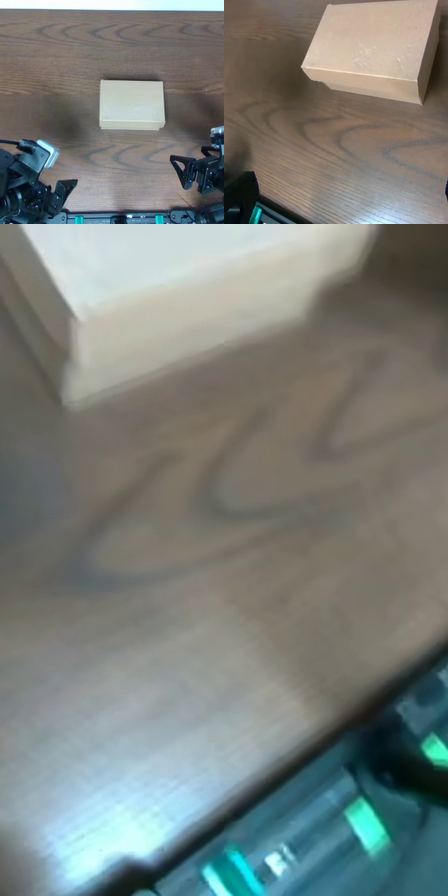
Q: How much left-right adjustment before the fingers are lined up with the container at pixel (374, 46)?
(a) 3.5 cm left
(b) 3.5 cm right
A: b
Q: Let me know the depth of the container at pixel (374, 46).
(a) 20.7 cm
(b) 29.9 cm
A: b
